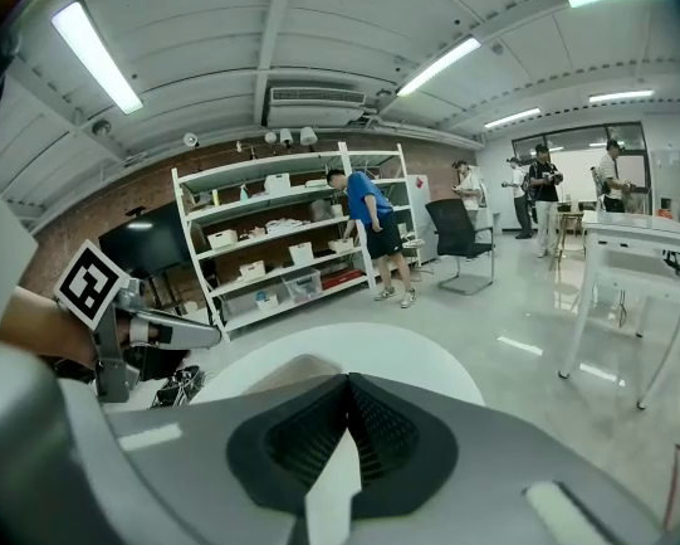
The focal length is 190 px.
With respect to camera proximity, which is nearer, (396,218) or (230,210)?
(230,210)

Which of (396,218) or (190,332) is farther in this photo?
(396,218)

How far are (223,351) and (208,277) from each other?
872 mm

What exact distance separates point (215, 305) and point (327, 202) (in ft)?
6.218

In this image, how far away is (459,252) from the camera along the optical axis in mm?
1669

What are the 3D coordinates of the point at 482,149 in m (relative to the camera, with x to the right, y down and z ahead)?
(3.642, -3.283, 3.741)

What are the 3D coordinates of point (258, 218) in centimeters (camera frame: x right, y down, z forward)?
(-108.2, -71.8, 239.1)

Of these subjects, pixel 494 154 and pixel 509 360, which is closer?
pixel 509 360

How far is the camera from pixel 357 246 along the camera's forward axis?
2518mm

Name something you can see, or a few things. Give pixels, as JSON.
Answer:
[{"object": "tub", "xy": [282, 371]}]

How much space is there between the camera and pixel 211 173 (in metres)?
1.642

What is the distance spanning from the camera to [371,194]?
1.688 m

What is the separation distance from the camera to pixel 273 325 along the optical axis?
6.878ft

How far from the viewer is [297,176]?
2528 mm

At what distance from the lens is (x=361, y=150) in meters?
2.878

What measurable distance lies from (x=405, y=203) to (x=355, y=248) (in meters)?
1.156

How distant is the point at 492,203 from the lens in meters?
3.948

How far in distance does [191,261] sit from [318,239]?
1656mm
